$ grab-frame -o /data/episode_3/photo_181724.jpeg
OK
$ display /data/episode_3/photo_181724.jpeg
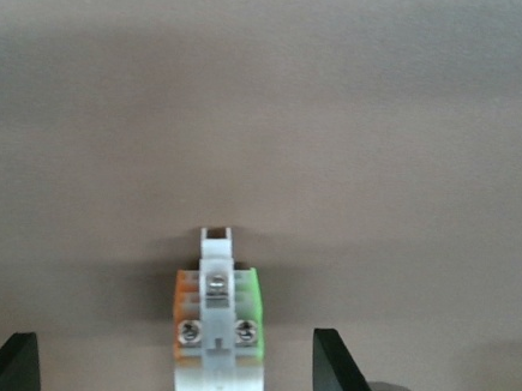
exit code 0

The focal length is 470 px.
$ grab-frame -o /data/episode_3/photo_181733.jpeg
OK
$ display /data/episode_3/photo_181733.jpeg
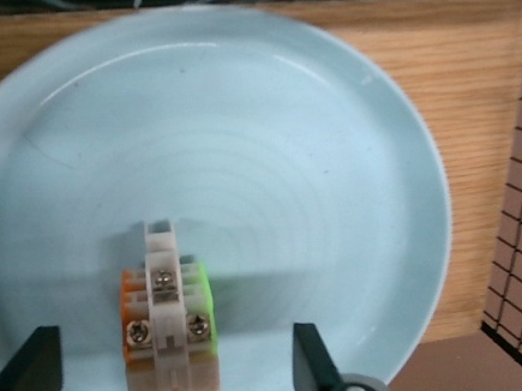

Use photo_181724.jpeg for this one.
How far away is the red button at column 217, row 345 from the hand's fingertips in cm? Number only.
2.0
